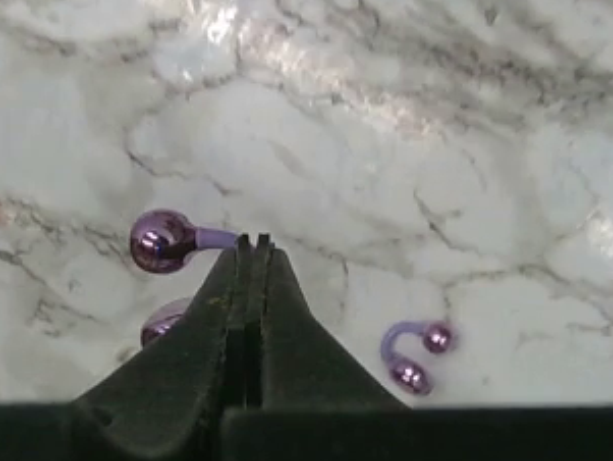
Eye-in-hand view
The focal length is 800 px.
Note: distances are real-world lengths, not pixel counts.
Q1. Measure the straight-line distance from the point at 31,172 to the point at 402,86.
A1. Around 0.168 meters.

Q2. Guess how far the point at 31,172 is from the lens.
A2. Around 0.353 meters.

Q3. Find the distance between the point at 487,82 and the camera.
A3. Around 0.315 meters.

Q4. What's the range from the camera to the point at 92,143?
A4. Around 0.348 meters.

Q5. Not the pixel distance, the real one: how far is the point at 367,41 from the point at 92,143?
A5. Around 0.128 meters.

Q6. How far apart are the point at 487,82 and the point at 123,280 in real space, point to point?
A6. Around 0.172 meters.

